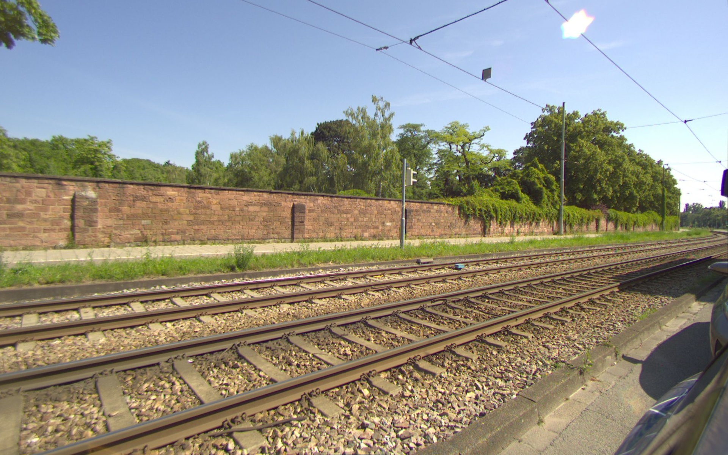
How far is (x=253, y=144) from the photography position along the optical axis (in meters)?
71.3

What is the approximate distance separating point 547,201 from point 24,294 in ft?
110

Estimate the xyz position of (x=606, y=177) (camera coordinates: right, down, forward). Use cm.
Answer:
(2945, -523, 4480)

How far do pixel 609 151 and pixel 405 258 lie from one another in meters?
54.5

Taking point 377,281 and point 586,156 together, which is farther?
point 586,156

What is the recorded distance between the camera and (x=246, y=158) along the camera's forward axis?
61.9 metres

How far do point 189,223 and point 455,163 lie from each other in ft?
133

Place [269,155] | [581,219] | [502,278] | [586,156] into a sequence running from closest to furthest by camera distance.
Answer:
[502,278] → [581,219] → [586,156] → [269,155]

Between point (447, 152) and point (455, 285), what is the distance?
42.0 meters

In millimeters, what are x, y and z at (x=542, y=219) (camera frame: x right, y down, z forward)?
(15349, -290, 31616)

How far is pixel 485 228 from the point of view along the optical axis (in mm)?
25439

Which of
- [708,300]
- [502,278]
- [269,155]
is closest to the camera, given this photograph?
[708,300]

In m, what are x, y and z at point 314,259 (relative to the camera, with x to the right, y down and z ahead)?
(-1.19, 0.92, 9.94)

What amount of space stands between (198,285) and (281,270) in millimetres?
1992

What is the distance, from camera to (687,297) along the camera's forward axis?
6996 millimetres

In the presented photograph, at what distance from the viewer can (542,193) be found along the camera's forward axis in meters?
31.3

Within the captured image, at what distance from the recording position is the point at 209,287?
23.3ft

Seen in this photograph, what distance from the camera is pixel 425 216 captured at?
21.4m

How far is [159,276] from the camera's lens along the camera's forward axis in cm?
749

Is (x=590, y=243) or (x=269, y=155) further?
(x=269, y=155)

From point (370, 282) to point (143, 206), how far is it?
8.80 m

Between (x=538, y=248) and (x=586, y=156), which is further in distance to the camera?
(x=586, y=156)

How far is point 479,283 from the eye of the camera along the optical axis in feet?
29.3
